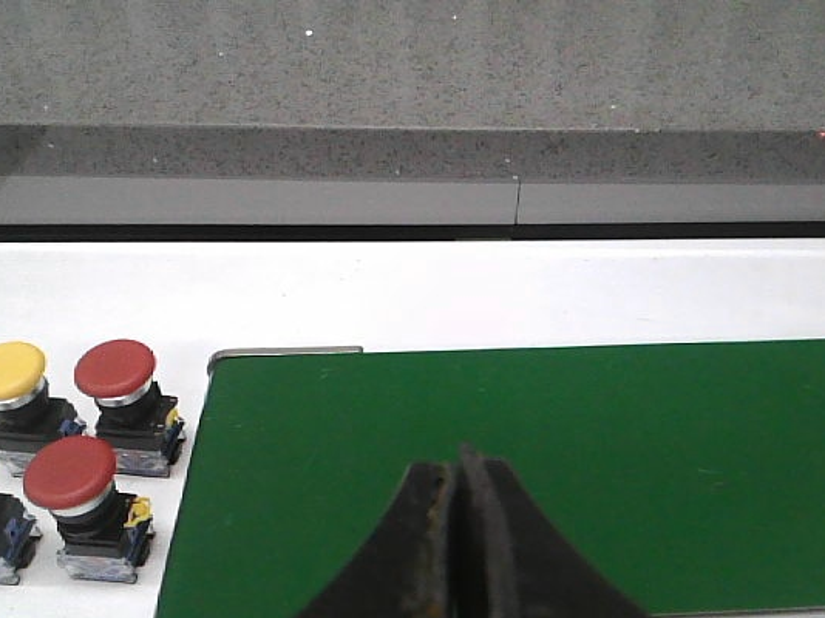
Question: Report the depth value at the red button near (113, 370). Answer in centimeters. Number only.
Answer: 37.6

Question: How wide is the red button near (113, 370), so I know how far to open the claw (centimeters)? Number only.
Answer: 3.7

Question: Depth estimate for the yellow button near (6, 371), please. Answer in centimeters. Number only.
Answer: 37.3

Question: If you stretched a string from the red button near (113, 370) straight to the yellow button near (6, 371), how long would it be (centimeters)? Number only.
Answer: 5.0

